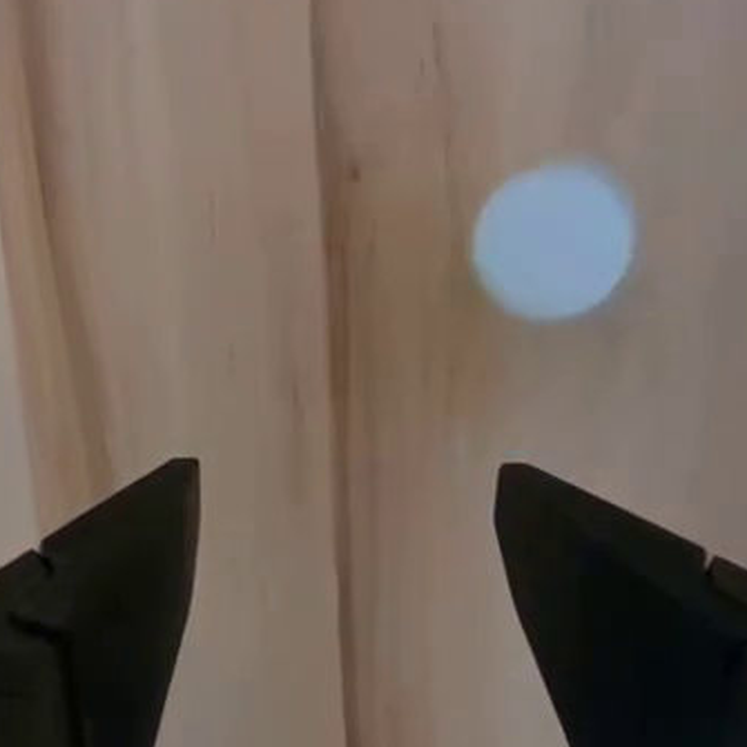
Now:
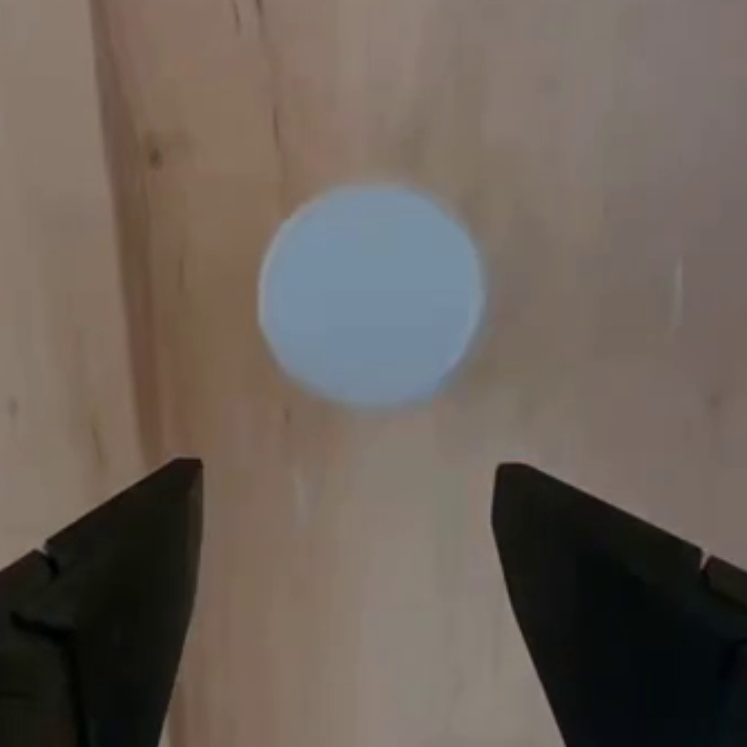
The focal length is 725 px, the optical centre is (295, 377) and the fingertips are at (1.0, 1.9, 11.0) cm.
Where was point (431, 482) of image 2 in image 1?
[570, 435]
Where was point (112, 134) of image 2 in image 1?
[323, 157]
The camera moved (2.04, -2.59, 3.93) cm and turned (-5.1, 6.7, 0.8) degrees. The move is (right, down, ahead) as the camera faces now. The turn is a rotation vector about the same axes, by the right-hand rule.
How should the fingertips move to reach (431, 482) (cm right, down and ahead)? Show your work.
Match in image 1: (570, 435)
Lens distortion: small
Without the rotation = (570, 435) rotated by (5.1, -6.7, -0.8) degrees = (476, 366)
Disparity in y = 366 - 482 = -116 px
Pixels from centre = 366 - 377 = -11 px
Depth = (focal length * move down - pixels from centre * move ahead) / disparity = (725 * (-2.59) - (-11) * 3.93) / (-116) = (-1877.75 - (-43.23)) / (-116) = -1834.52 / (-116) = 15.8 cm
Right of the camera = (x - centre x) * depth / focal length = (431 - 295) * 15.8 / 725 = 3.0 cm
Down from the camera = (y - centre y) * depth / focal length = (482 - 377) * 15.8 / 725 = 2.3 cm
From the fingertips = (right, down, depth) - fingertips = (3.0, 2.3, 15.8) - (1.0, 1.9, 11.0) = (2.0, 0.4, 4.8) cm
Would closing now pinch that exact spot? no
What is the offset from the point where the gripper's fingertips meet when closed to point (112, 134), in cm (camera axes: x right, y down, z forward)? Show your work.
Match in image 1: (323, 157)
Lens distortion: small
Without the rotation = (323, 157) rotated by (5.1, -6.7, -0.8) degrees = (234, 84)
Disparity in x = 234 - 112 = 122 px
Pixels from centre = 234 - 295 = -61 px
Depth = (focal length * move right - pixels from centre * move ahead) / disparity = (725 * 2.04 - (-61) * 3.93) / 122 = (1479 - (-239.73)) / 122 = 1718.73 / 122 = 14.1 cm
Right of the camera = (x - centre x) * depth / focal length = (112 - 295) * 14.1 / 725 = -3.6 cm
Down from the camera = (y - centre y) * depth / focal length = (134 - 377) * 14.1 / 725 = -4.7 cm
From the fingertips = (right, down, depth) - fingertips = (-3.6, -4.7, 14.1) - (1.0, 1.9, 11.0) = (-4.6, -6.6, 3.1) cm
Would closing now pinch that exact spot? no
